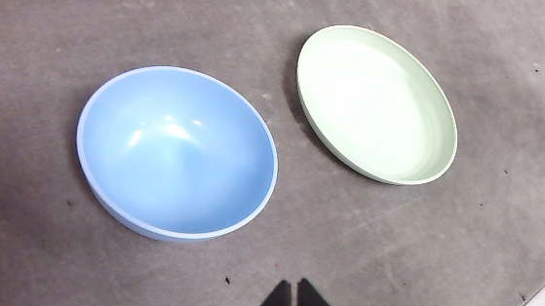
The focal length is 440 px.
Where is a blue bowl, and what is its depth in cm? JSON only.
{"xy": [177, 154], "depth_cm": 35.4}
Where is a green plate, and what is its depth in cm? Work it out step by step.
Pixel: (377, 108)
Opposite edges: (308, 39), (442, 172)
Apparent size = √((442 − 308)² + (172 − 39)²) = 189 px
Real size ≈ 19.9 cm
Distance = focal length × real size / apparent size = 440 × 19.9 / 189 = 46.3 cm
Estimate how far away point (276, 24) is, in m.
0.49
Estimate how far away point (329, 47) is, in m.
0.49
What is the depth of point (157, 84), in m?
0.33
